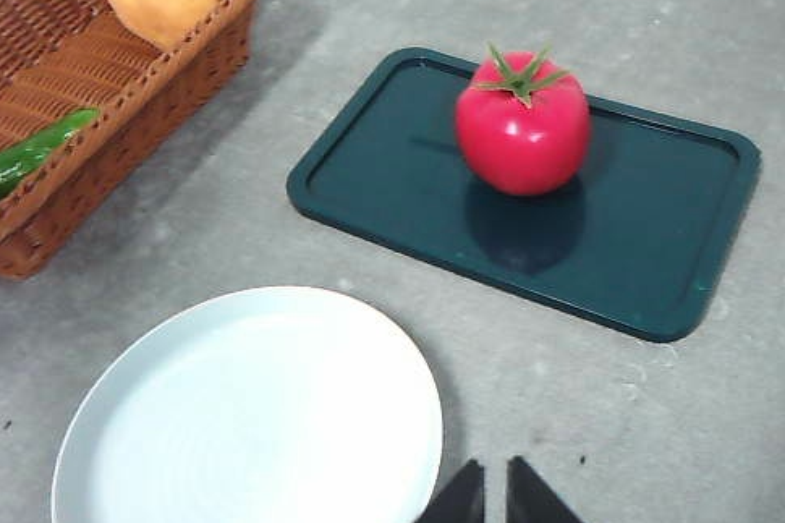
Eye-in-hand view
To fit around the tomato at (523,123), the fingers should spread 7.6 centimetres.
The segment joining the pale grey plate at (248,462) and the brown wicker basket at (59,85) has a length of 34.7 centimetres.
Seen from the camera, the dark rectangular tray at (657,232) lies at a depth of 42.8 centimetres.
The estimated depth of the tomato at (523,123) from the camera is 39.6 centimetres.
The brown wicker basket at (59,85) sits 52.7 centimetres from the camera.
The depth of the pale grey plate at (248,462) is 36.2 centimetres.
